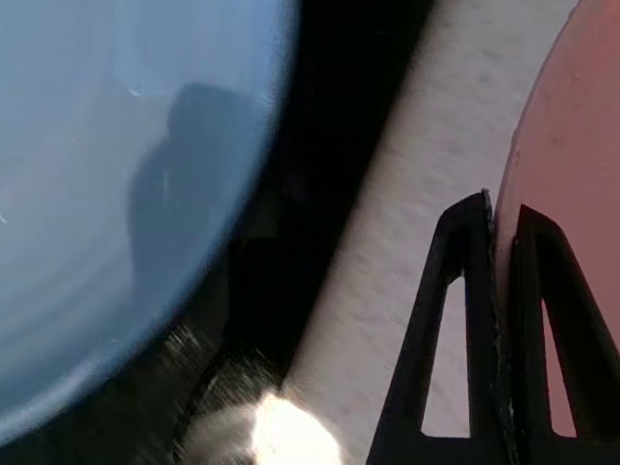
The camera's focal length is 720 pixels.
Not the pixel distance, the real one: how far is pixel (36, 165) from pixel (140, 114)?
Approx. 24 mm
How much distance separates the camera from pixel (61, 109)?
Approx. 160 mm
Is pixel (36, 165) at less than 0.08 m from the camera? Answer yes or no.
No
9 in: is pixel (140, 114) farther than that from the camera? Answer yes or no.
No
